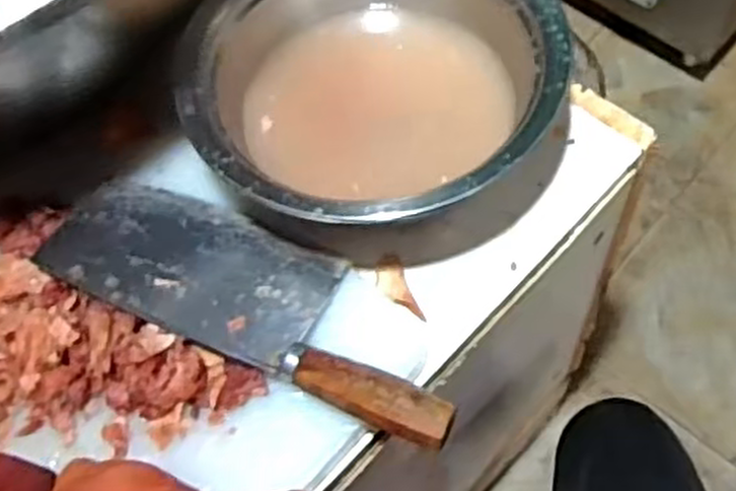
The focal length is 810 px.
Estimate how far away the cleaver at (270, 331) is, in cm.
49.4
